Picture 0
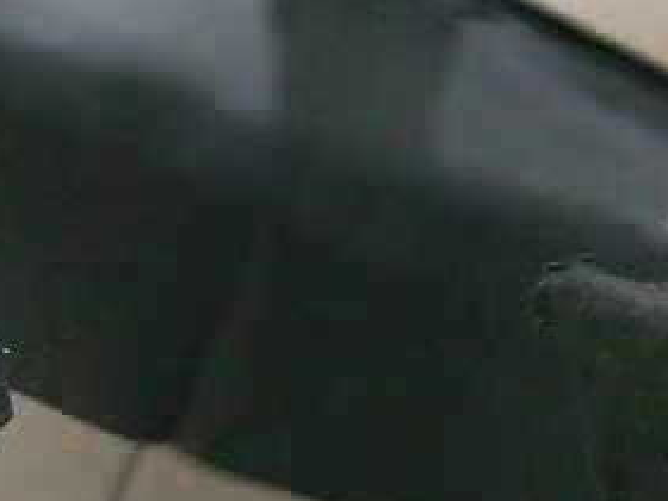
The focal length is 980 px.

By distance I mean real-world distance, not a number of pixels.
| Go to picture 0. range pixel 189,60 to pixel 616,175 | 103 millimeters |
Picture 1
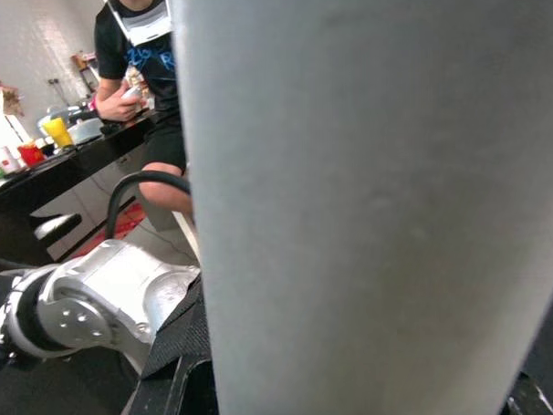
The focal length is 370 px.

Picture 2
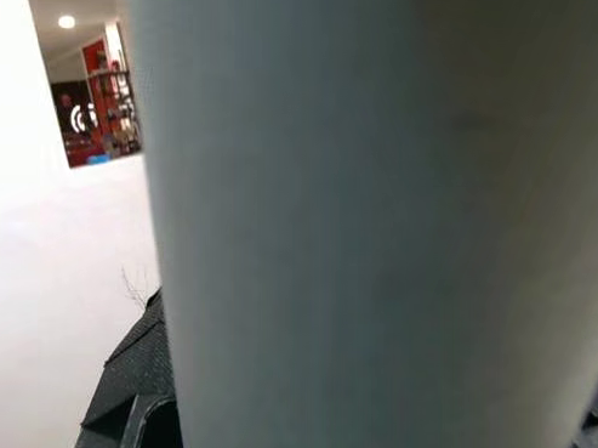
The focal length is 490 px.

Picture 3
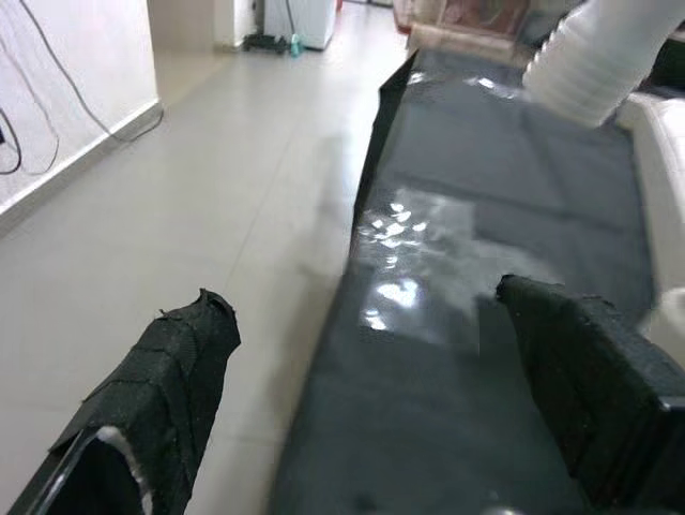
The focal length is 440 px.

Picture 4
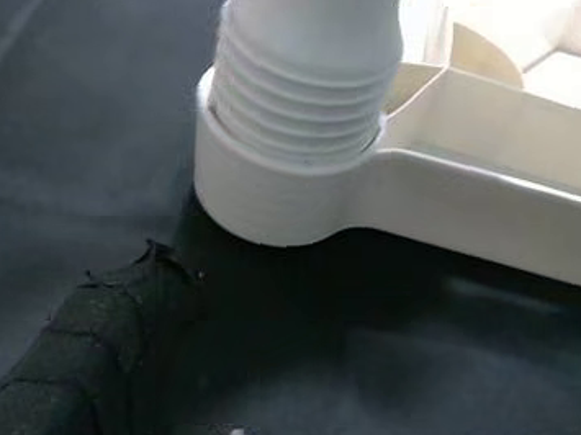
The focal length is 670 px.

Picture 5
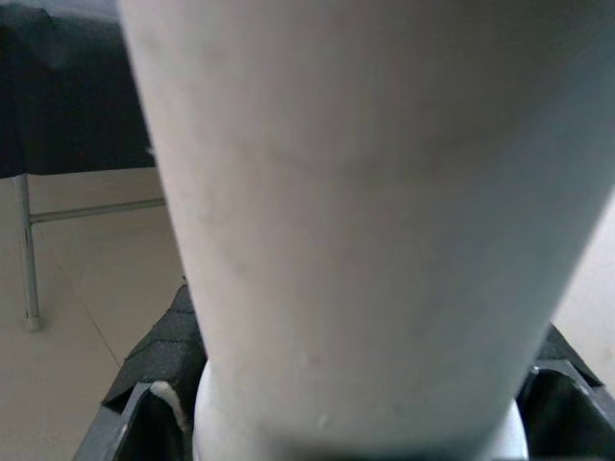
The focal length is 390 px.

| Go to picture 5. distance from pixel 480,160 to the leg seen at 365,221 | 14 millimeters |
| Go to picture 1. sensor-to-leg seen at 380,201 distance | 42 millimeters |
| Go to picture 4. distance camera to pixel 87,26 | 251 millimeters |
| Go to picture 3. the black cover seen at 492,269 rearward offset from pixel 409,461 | 121 millimeters |
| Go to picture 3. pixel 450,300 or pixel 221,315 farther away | pixel 450,300 |
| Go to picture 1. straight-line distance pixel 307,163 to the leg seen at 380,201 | 9 millimeters |
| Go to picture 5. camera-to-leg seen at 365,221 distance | 45 millimeters |
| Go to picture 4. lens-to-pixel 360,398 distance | 169 millimeters |
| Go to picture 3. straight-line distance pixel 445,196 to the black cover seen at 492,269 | 95 millimeters |
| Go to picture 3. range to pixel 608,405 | 67 millimeters |
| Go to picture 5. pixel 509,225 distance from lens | 46 millimeters |
